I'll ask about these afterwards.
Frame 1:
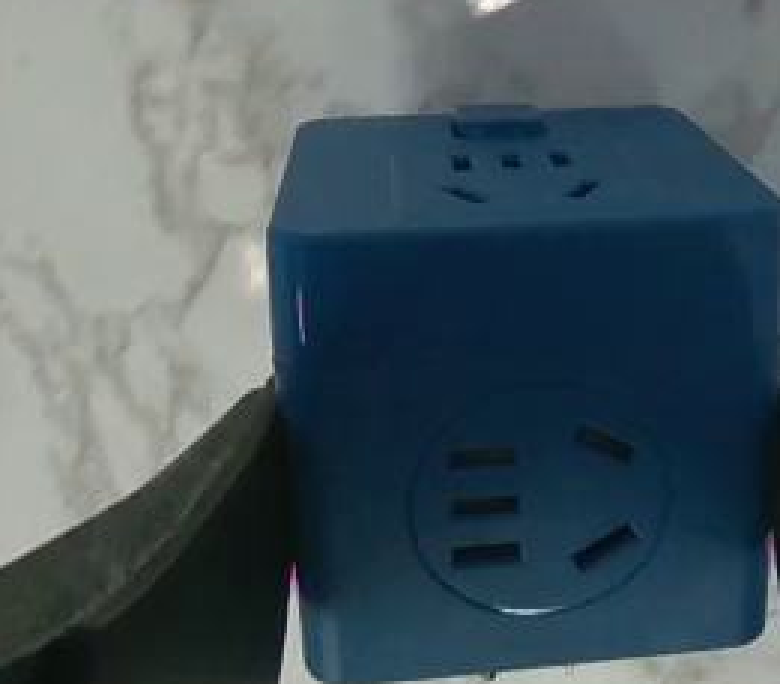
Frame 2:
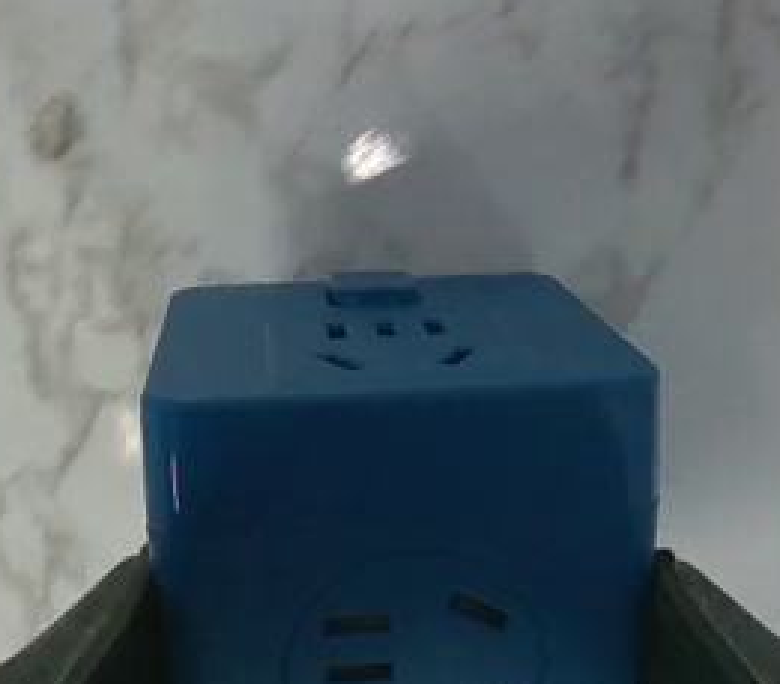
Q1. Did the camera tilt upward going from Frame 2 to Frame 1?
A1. No.

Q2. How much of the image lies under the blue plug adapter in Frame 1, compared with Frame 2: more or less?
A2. More.

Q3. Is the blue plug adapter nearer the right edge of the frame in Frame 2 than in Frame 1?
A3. No.

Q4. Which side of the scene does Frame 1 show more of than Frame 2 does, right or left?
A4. Left.

